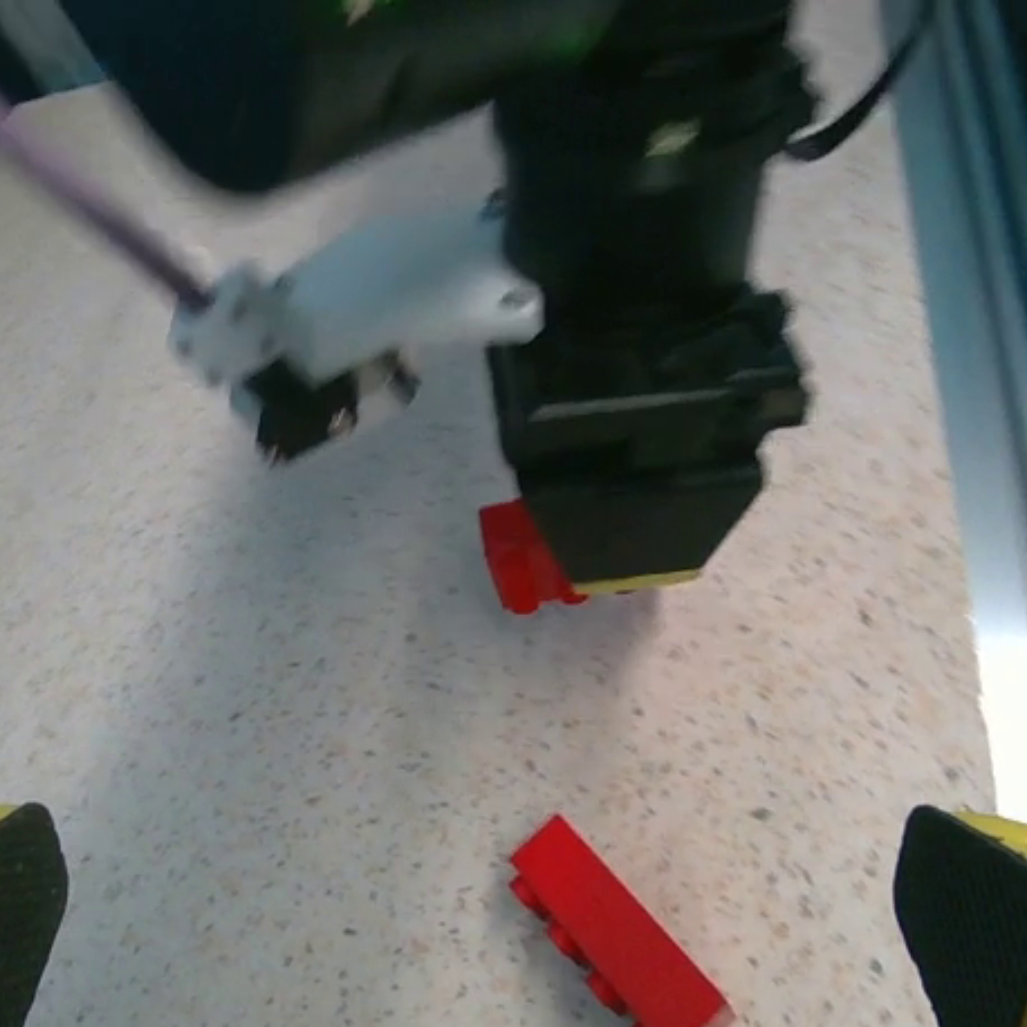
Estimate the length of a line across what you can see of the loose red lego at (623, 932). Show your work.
Physical size ≈ 2.2 cm
Endpoints: (584, 968), (648, 911)
Size in the image = sqrt((648 - 584)^2 + (968 - 911)^2) = 86 px
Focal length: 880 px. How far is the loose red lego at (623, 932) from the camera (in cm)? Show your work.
Distance from the camera = focal length * physical size / size in the image = 880 * 2.2 / 86 = 22.5 cm
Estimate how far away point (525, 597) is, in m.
0.28
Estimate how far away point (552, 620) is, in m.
0.32
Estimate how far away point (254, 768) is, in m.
0.32
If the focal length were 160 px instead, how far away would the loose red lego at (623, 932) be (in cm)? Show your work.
Distance from the camera = focal length * physical size / size in the image = 160 * 2.2 / 86 = 4.1 cm
